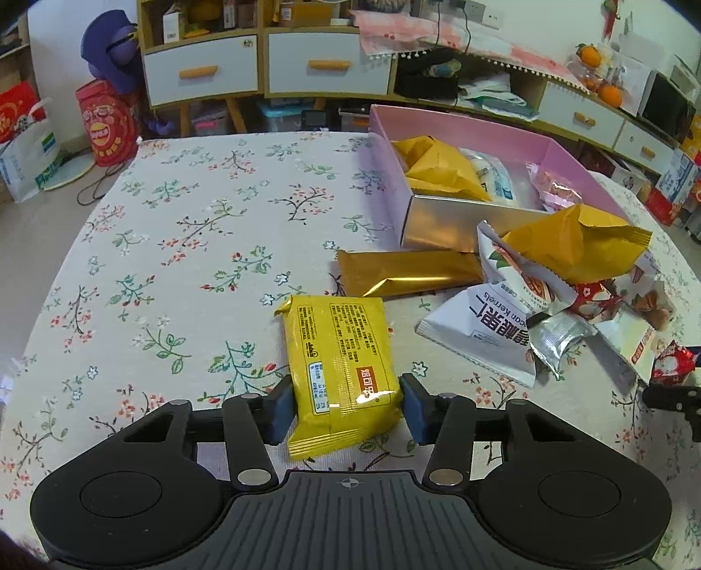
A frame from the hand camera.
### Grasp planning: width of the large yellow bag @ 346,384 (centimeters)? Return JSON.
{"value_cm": 4.4}

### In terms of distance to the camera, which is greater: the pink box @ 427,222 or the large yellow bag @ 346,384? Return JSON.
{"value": "pink box"}

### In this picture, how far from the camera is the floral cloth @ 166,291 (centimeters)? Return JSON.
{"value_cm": 19.7}

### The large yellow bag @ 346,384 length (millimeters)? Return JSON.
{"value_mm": 73}

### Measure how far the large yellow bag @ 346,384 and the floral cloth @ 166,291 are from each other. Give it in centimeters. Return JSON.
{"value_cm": 14.5}

